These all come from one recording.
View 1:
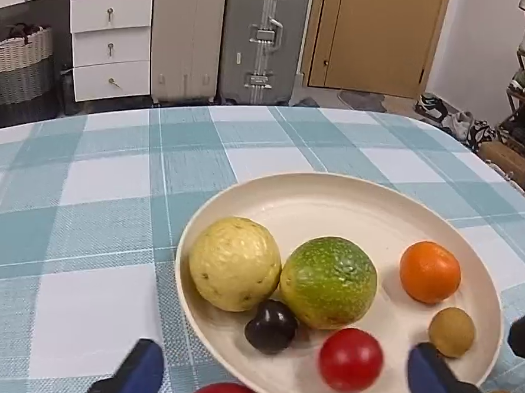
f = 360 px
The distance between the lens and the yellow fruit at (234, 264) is 17cm.
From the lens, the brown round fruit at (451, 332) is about 18cm away.
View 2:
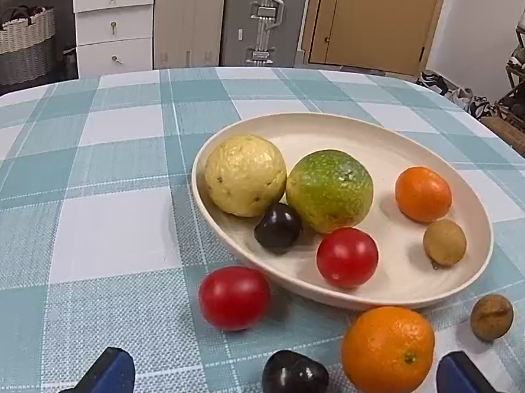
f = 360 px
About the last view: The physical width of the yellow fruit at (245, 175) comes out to 5cm.
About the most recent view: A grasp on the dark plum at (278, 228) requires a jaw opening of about 2cm.
